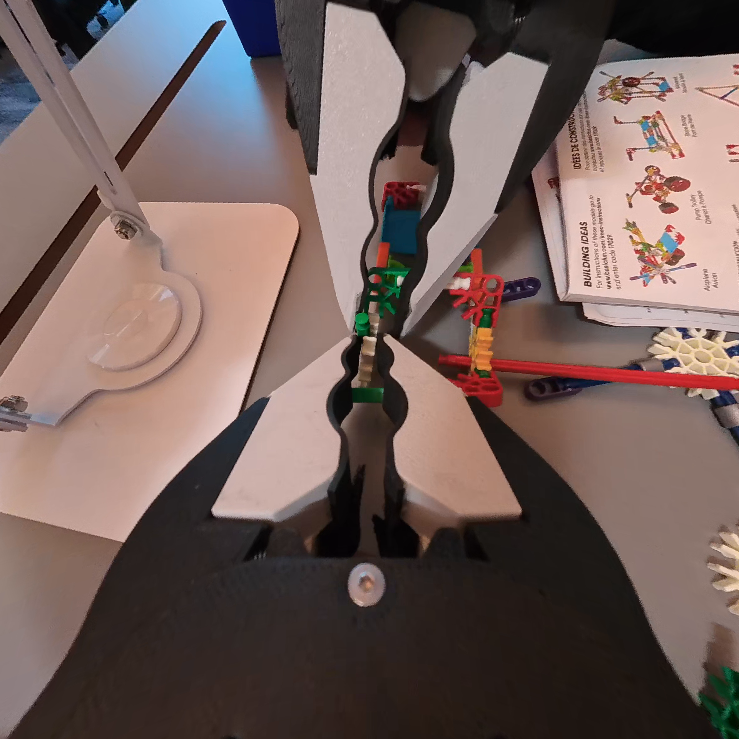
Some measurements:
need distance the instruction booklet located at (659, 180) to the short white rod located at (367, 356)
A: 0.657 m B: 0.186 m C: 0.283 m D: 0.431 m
B

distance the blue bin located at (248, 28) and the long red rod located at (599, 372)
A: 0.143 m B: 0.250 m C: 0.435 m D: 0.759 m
C

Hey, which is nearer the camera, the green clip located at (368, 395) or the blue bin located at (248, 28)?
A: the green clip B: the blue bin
A

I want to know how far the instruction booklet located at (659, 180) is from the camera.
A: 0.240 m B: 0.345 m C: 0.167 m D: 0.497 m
C

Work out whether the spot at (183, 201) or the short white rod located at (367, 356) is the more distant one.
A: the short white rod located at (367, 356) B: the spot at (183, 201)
B

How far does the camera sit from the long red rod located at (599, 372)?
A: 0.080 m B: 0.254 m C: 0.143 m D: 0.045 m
C

